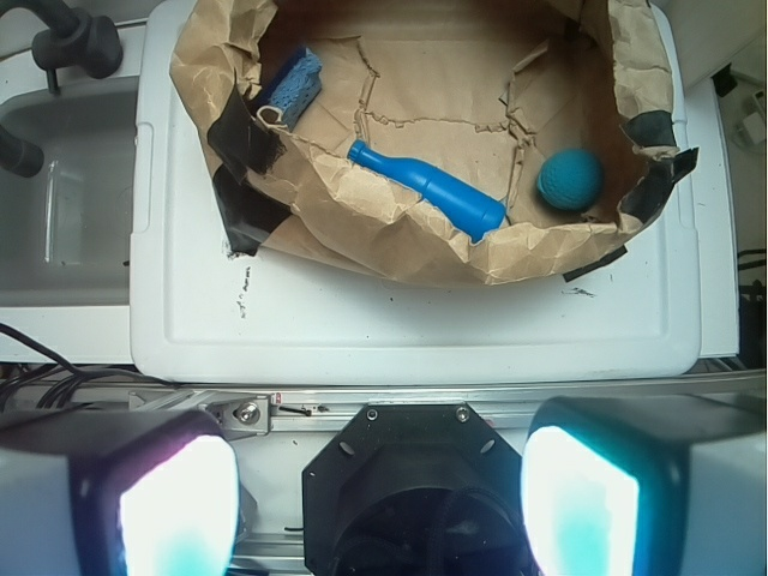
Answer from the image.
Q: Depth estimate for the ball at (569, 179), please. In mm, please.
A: 251mm or so.
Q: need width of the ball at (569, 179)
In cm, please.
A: Maybe 4.0cm.
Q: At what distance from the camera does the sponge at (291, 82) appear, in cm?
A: 25.9cm.
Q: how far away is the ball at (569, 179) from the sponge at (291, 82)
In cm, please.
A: ~19.4cm
